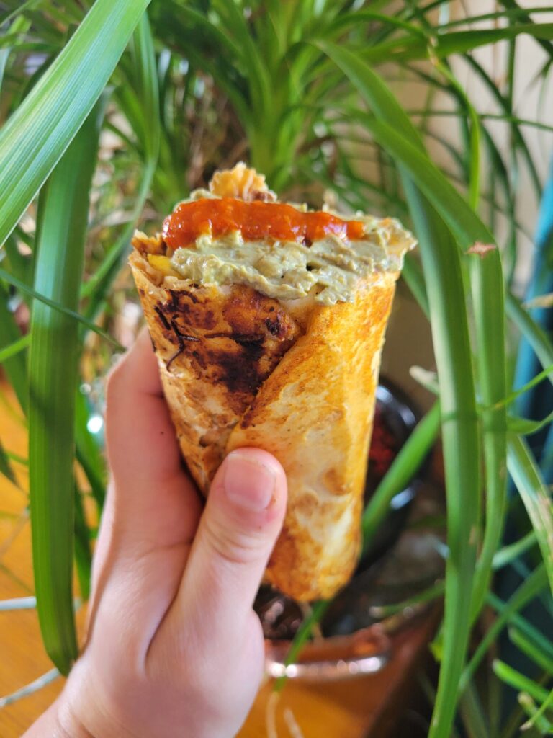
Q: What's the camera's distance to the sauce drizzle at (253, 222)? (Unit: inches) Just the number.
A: 9.2
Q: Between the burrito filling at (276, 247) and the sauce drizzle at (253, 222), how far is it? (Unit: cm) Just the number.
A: 1.2
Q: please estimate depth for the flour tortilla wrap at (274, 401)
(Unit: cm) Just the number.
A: 24.2
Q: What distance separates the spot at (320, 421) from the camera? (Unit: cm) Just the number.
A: 25.7
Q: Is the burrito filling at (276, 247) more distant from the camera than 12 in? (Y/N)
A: N.
